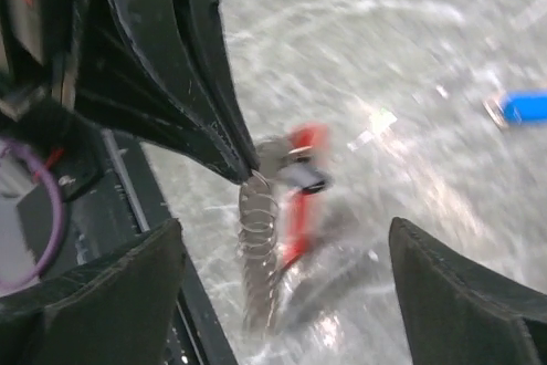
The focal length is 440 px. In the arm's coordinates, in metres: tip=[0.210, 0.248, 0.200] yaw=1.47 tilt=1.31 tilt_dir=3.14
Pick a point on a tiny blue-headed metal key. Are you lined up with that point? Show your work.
Tiny blue-headed metal key: pixel (514, 108)
Going straight down, the gripper lands at: (390, 300)
Error right in the picture ≈ 0.104 m
Error up in the picture ≈ 0.129 m
Picture right, in the arm's axes = (cos(yaw), sin(yaw)) = (cos(1.47), sin(1.47)) = (0.101, 0.995)
Picture up, in the arm's axes = (-sin(yaw), cos(yaw)) = (-0.995, 0.101)
Move = error right × picture right + error up × picture up = 0.104 × (0.101, 0.995) + 0.129 × (-0.995, 0.101) = (-0.118, 0.117) m
Target = tip + move = (0.210, 0.248) + (-0.118, 0.117) = (0.092, 0.365) m
Distance to move = √((-0.118)² + 0.117²) = 0.166 m
Lined up (within 0.02 m)? 0.166 ≥ 0.02, so no
